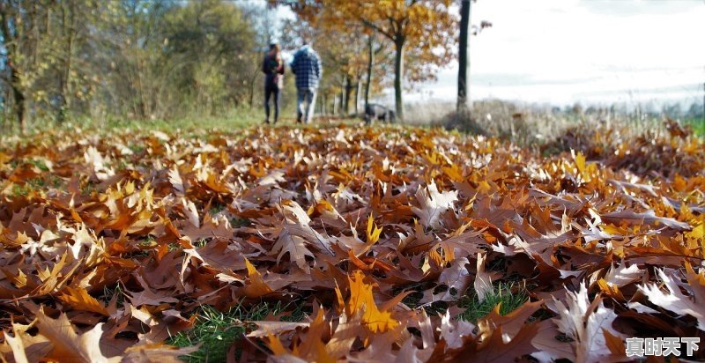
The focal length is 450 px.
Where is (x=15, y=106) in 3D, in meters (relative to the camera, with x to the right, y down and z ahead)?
(-5.55, -1.24, 7.35)

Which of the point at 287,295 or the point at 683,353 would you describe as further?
the point at 287,295

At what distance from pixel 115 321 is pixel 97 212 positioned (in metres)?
0.95

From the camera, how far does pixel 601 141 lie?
4.74 m

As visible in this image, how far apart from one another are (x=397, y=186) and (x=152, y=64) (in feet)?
38.1

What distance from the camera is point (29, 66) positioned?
295 inches

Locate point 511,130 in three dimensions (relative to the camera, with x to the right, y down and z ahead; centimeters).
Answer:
(224, -71, 629)

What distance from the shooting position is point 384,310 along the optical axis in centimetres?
110

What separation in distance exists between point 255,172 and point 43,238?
4.03ft

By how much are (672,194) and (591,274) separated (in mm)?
1466

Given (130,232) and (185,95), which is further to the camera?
(185,95)

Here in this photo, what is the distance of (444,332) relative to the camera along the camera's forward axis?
1.06 meters

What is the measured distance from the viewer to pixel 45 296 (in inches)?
53.1

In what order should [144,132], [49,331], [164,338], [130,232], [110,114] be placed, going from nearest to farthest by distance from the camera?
[49,331]
[164,338]
[130,232]
[144,132]
[110,114]

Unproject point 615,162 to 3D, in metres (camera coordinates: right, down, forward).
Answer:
(2.42, -0.17, 4.11)

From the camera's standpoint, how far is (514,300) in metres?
1.31

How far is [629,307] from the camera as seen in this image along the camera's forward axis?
1.16 meters

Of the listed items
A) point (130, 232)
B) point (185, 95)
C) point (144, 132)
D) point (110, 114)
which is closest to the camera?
point (130, 232)

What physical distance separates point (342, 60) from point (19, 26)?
71.2 feet

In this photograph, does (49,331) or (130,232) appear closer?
(49,331)

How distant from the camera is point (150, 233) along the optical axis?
1840 mm

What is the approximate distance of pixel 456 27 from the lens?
586 inches

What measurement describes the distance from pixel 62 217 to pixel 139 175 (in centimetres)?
82
